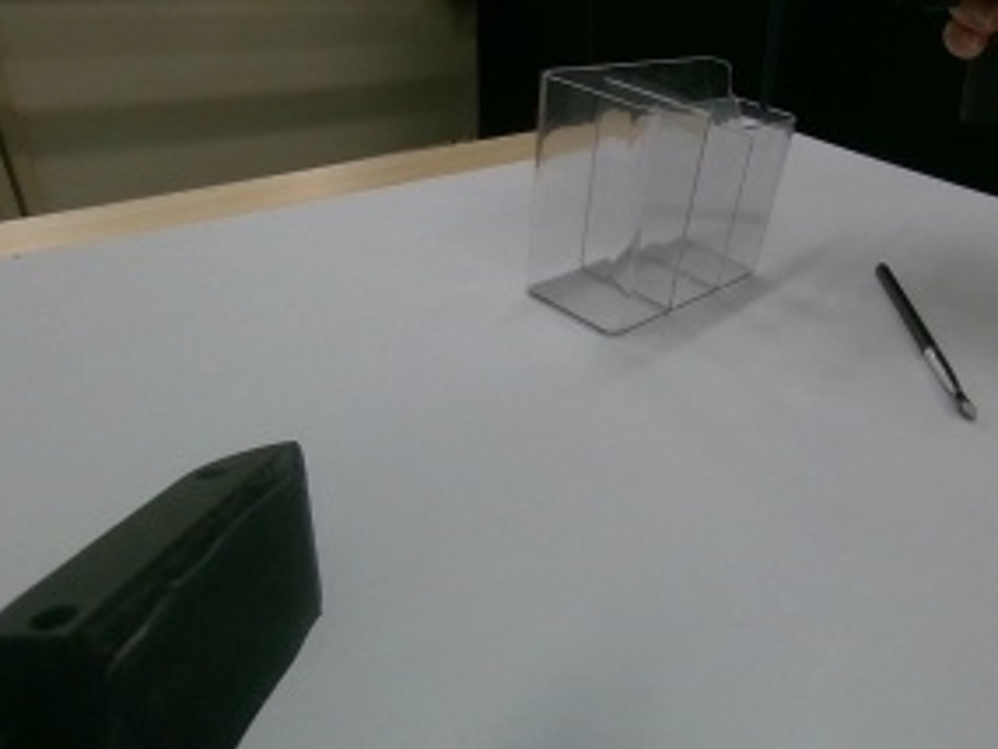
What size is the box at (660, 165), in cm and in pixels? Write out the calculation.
Physical size ≈ 12.4 cm
Endpoints: (660, 61), (660, 316)
Size in pixels = 316 - 61 = 255 px
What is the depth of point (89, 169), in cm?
131.2
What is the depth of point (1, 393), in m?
0.255
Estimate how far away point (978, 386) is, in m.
0.352
